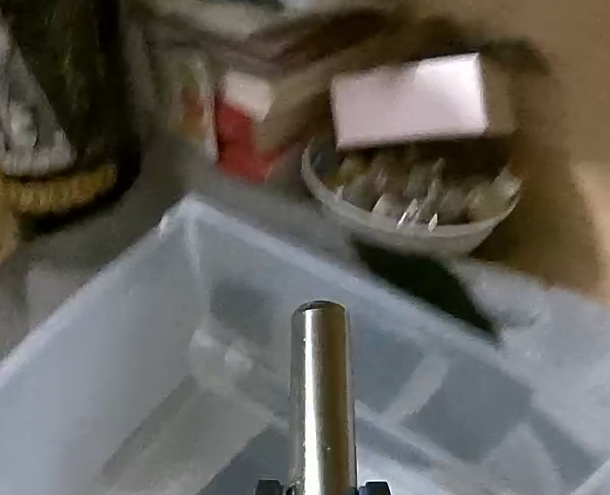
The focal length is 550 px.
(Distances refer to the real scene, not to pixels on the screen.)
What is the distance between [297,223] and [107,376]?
11.7 cm

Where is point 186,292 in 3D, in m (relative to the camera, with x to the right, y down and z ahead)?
(-0.043, 0.016, 0.198)

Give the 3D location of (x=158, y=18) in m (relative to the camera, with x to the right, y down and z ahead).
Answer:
(-0.066, -0.108, 0.232)

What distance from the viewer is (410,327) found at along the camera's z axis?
6.06 inches

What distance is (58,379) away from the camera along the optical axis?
0.502ft

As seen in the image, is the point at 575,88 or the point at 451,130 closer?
the point at 451,130

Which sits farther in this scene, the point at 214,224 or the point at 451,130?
the point at 451,130

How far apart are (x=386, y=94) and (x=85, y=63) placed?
0.131m

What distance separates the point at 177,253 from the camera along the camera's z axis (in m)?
0.185

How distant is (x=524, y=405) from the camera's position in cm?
14.4

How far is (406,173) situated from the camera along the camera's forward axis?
0.829ft

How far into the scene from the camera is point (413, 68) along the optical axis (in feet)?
0.762

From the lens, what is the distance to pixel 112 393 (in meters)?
0.181

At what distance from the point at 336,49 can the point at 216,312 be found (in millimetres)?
135

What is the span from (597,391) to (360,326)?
13.2 centimetres

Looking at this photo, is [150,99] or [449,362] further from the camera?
[150,99]

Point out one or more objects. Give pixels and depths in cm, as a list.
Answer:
- metal tube (322, 490): 10.6 cm

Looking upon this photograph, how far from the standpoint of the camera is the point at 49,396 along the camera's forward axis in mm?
152
